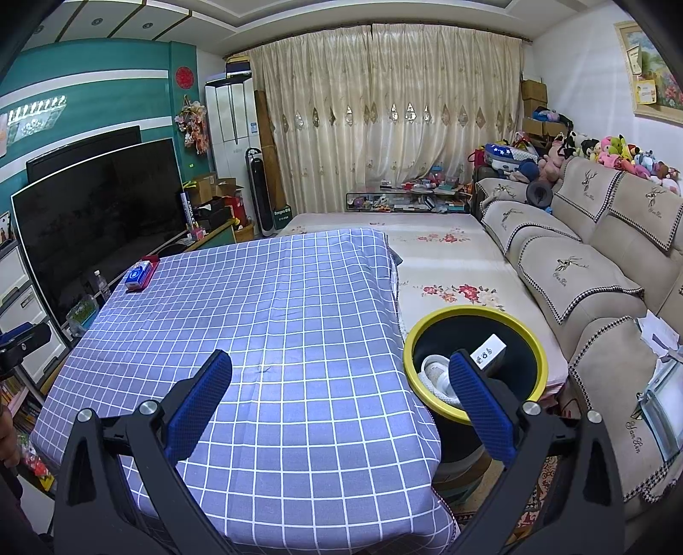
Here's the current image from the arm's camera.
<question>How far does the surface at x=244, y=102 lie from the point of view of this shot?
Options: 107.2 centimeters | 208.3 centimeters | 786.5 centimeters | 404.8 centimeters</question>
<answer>208.3 centimeters</answer>
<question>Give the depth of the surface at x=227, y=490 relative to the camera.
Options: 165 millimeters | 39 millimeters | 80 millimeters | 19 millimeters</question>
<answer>165 millimeters</answer>
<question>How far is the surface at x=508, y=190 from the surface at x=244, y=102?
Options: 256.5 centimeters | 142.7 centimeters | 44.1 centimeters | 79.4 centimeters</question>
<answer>256.5 centimeters</answer>
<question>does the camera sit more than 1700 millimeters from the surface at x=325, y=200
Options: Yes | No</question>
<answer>Yes</answer>
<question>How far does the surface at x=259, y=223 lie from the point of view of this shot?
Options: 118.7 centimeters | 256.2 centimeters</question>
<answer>256.2 centimeters</answer>
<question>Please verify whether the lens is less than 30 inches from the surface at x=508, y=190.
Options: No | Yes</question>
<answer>No</answer>
